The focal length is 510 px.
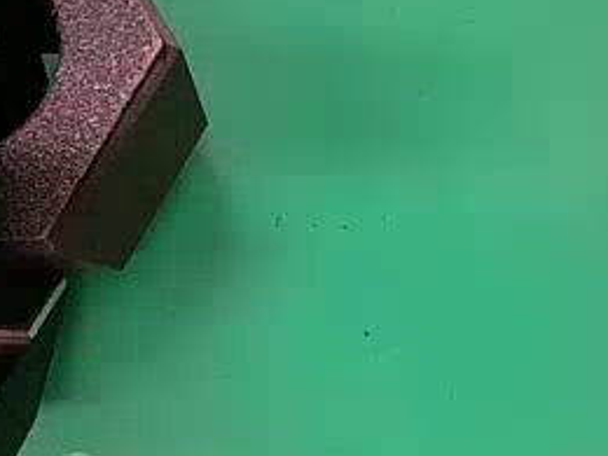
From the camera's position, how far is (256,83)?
19.8 centimetres

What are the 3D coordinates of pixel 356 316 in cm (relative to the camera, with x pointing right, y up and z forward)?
(1.9, -3.2, 18.1)

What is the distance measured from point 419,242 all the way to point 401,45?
0.09 metres

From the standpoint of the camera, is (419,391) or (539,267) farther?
(539,267)

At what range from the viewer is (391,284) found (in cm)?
18.8

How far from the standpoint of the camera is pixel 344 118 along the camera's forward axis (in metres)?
0.20

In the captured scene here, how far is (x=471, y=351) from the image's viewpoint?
0.620 feet

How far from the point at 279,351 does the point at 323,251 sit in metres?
0.04

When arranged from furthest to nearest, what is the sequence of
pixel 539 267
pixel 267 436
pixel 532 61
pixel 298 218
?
pixel 532 61, pixel 539 267, pixel 298 218, pixel 267 436

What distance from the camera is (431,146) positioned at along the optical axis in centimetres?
21.1

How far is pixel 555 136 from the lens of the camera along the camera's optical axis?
23.1 cm

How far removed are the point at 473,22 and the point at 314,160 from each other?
111mm

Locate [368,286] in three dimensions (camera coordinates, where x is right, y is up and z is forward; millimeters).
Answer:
(24, -22, 186)

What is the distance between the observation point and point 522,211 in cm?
21.4

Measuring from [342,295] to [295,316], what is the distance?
0.02 meters

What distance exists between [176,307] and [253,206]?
4.5 cm

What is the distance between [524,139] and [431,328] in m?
0.10

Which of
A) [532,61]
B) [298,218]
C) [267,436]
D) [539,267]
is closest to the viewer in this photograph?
[267,436]

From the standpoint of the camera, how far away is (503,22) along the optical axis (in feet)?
0.80

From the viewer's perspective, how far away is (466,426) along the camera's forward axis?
180 mm

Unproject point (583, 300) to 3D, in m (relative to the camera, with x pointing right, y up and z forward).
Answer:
(0.116, -0.030, 0.209)

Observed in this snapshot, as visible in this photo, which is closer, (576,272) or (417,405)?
(417,405)

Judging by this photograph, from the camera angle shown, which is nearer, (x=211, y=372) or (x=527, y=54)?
(x=211, y=372)
